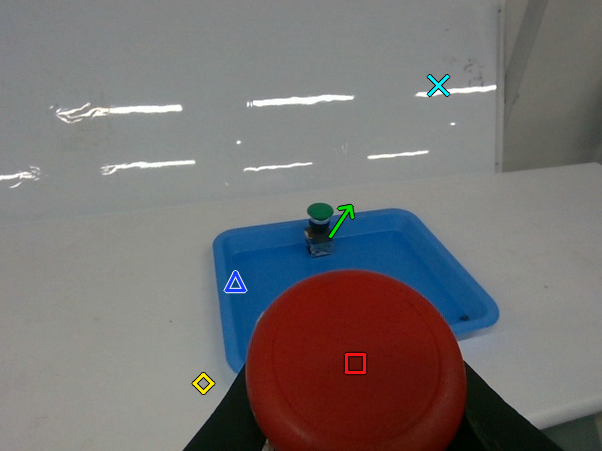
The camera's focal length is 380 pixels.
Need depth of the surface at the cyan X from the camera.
78.1 centimetres
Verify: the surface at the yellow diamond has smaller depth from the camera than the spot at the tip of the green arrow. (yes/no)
yes
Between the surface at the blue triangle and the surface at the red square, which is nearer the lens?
the surface at the red square
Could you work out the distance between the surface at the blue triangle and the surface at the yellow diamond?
15.5 centimetres
